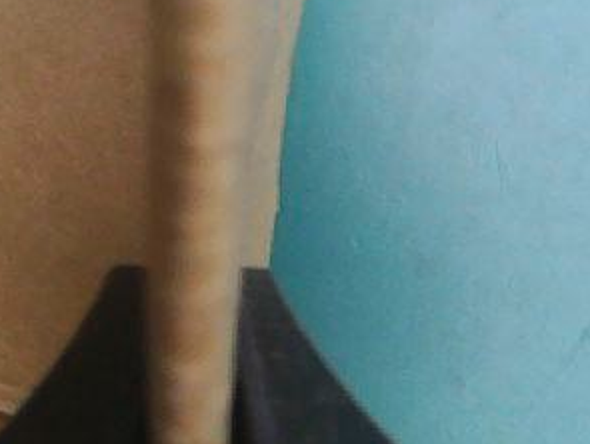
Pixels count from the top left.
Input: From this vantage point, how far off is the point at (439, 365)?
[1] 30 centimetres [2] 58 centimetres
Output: [1]
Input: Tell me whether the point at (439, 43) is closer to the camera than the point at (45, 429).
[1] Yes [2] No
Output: [2]
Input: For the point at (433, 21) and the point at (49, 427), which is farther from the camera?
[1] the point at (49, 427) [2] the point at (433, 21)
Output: [2]
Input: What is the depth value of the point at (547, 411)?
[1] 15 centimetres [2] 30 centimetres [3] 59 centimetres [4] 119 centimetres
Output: [2]
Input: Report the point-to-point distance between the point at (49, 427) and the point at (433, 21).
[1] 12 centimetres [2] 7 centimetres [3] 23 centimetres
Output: [3]
